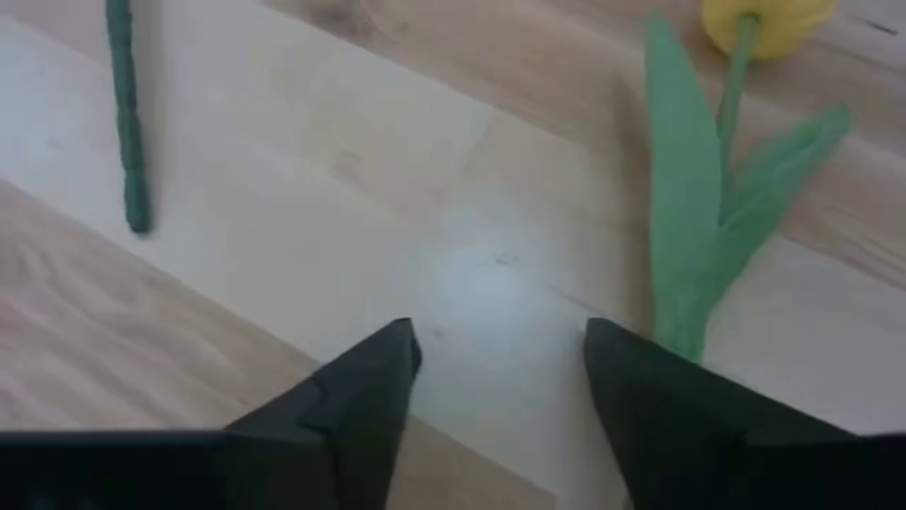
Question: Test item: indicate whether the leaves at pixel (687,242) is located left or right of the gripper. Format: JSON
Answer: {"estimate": "right"}

